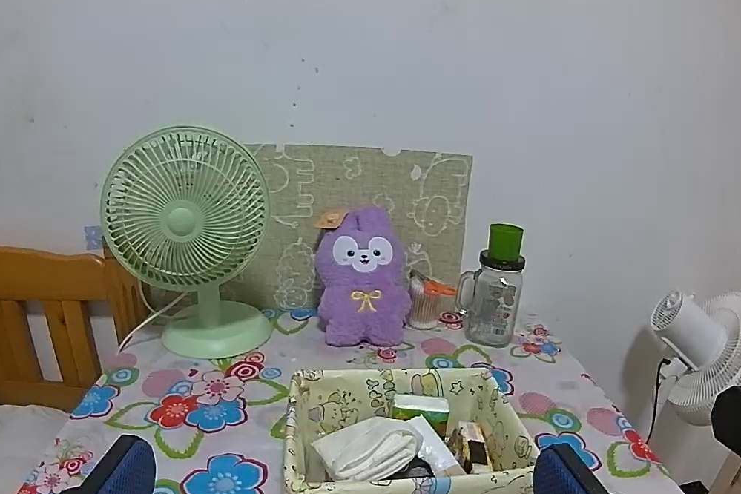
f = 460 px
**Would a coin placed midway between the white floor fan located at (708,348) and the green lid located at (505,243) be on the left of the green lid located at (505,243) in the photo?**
No

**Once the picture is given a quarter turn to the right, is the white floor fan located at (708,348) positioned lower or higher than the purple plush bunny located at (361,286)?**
Lower

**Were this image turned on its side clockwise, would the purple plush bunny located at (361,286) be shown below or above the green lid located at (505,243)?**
Above

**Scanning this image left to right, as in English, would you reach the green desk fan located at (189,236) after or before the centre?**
Before

